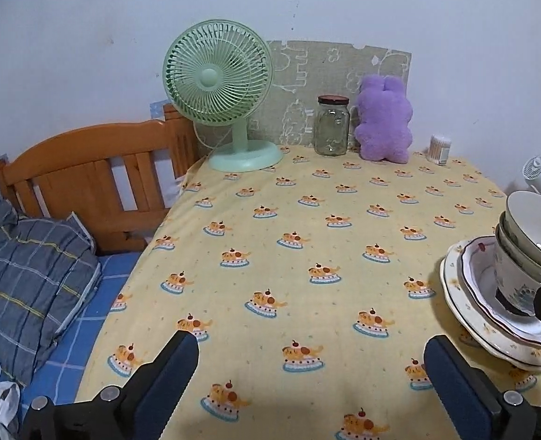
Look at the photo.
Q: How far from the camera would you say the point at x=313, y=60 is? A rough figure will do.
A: That's 0.62m.
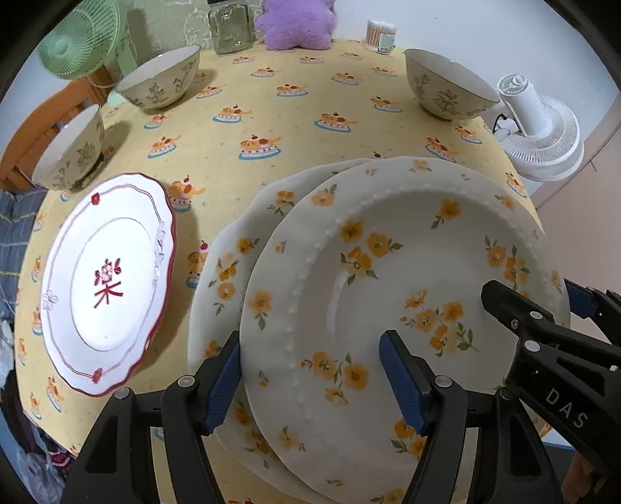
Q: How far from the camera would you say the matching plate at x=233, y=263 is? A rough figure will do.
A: That's 0.12m.
